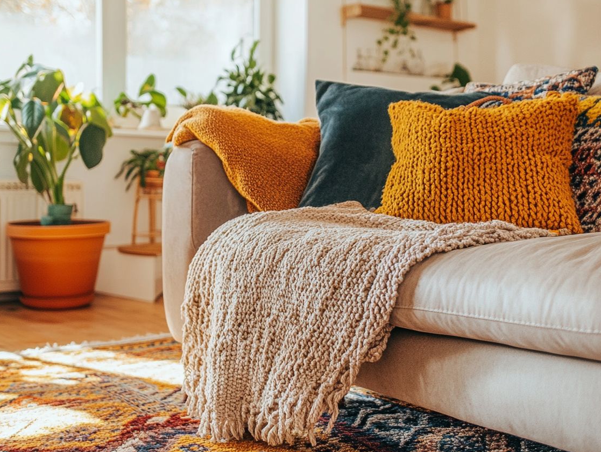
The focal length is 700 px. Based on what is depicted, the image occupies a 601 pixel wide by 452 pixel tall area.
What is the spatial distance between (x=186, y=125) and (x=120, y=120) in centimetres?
187

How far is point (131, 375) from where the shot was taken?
183cm

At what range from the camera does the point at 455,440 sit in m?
1.36

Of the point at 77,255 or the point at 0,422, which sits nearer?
the point at 0,422

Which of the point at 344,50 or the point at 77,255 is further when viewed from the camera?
the point at 344,50

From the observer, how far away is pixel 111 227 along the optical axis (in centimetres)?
332

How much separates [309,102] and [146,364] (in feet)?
6.78

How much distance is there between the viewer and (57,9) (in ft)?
10.7

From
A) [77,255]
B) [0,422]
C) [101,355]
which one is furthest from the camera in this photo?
[77,255]

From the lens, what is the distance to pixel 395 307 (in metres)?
1.15

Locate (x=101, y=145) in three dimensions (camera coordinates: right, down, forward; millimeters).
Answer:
(-806, -327, 2819)

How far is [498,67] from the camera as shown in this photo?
13.6 feet

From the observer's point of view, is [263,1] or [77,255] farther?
[263,1]

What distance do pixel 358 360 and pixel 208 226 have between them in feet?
1.77

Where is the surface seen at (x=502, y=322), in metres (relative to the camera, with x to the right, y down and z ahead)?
(0.29, 0.14, 1.02)

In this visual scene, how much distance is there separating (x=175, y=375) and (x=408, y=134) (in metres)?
0.87

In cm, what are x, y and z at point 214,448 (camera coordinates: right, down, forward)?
(-16, 41, 129)

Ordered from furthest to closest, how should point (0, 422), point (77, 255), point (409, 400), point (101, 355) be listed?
point (77, 255)
point (101, 355)
point (0, 422)
point (409, 400)

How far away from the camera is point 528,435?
1028 mm

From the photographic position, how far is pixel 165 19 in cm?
357

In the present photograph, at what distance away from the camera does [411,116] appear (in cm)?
157

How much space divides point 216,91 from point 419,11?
4.22ft

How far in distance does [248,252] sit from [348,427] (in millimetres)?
422
